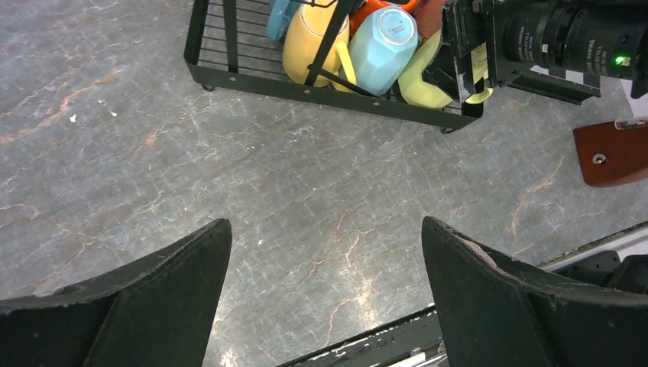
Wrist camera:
Q: fingertips to the light blue cup at (383, 42) under 8 inches? Answer yes or no.
A: no
Q: What is the lateral distance, with direction, from the gripper tips to the mug at (424, 95)?
A: right: 5.1 inches
Q: How far in front of the tool tip does the mug at (424, 95) sit along the gripper's pointing direction, ignoring sideways offset?
A: 11.2 inches
